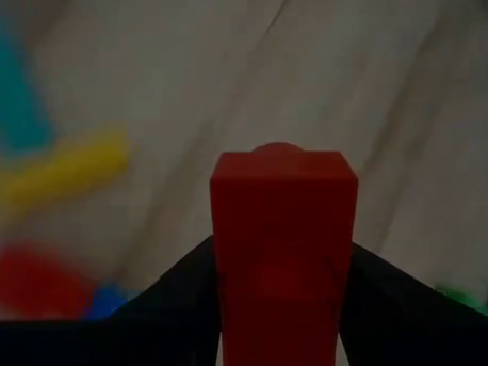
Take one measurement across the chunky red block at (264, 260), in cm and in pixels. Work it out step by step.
Real span ≈ 3.1 cm
Opposite edges: (216, 259), (349, 264)
Apparent span = √((349 − 216)² + (264 − 259)²) = 133 px
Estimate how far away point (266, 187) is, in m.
0.07
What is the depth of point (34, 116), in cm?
19.4
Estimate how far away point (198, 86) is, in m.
0.25
